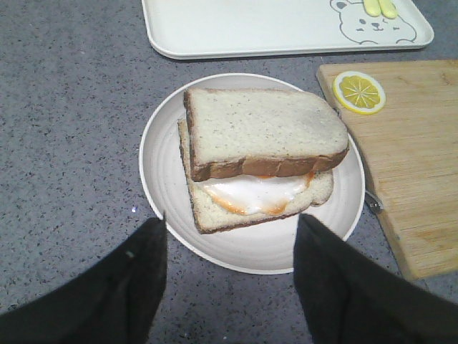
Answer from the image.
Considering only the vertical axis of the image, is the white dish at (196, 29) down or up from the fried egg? up
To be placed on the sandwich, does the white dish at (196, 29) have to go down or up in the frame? down
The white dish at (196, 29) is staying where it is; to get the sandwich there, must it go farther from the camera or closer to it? farther
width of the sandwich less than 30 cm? yep
